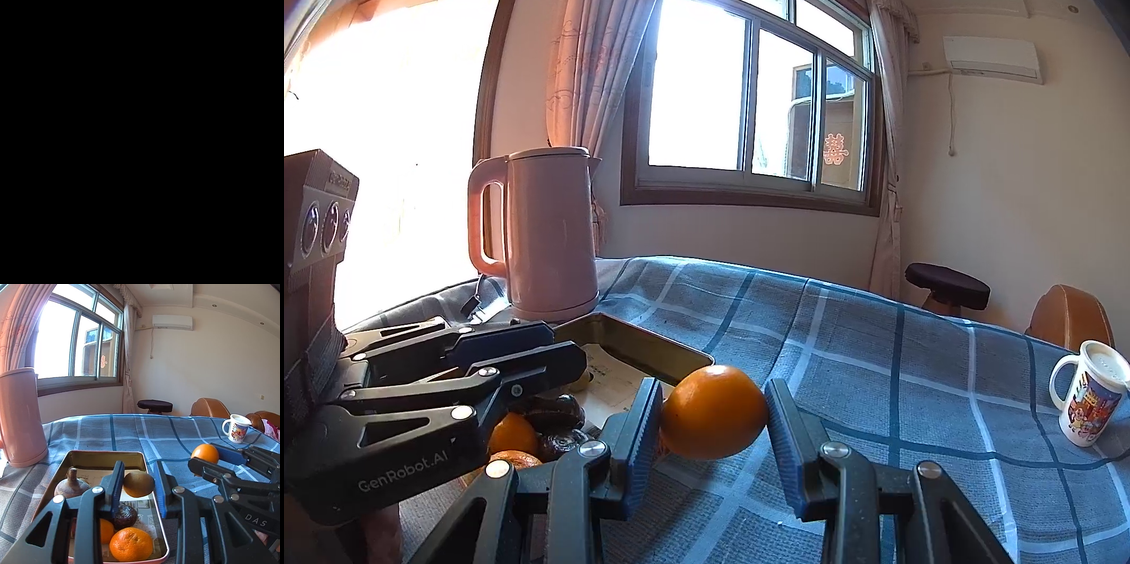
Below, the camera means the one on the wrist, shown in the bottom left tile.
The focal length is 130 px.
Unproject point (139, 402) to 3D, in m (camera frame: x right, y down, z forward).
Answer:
(-0.012, -0.359, 2.173)

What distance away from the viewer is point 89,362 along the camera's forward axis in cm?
155.4

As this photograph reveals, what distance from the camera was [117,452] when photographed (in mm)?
242

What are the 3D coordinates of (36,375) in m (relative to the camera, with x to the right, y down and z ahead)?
(-0.270, -0.133, 0.250)

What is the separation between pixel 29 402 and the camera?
0.224 m

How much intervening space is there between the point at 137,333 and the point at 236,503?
9.647 ft

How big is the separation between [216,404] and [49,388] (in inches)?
68.88

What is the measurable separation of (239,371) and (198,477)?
8.916 feet

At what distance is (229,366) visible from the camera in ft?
6.358

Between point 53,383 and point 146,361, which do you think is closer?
point 53,383

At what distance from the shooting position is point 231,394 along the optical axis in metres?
2.079

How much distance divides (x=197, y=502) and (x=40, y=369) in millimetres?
1340

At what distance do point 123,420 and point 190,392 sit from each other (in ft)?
7.368

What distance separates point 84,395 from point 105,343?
3.313 ft

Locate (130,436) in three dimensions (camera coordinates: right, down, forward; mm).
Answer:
(-28, 36, 383)

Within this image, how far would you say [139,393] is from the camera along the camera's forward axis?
262.1 cm

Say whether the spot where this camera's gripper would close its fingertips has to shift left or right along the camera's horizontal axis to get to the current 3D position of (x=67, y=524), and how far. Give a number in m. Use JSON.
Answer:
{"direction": "left", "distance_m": 0.041}

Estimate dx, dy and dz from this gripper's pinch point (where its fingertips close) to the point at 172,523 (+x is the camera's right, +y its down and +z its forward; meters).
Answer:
(0.049, 0.099, 0.017)

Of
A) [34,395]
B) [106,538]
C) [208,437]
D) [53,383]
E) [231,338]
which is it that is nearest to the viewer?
[106,538]

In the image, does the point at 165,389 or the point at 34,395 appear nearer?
the point at 34,395

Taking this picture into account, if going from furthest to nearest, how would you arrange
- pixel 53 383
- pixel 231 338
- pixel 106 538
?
pixel 231 338, pixel 53 383, pixel 106 538

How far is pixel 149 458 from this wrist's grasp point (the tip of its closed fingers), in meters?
0.185

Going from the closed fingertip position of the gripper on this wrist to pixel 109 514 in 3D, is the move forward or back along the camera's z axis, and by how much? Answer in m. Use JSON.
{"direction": "back", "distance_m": 0.066}

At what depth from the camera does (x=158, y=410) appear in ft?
6.941

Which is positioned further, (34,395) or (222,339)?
(222,339)

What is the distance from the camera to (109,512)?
0.203ft

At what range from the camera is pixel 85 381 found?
58.53 inches
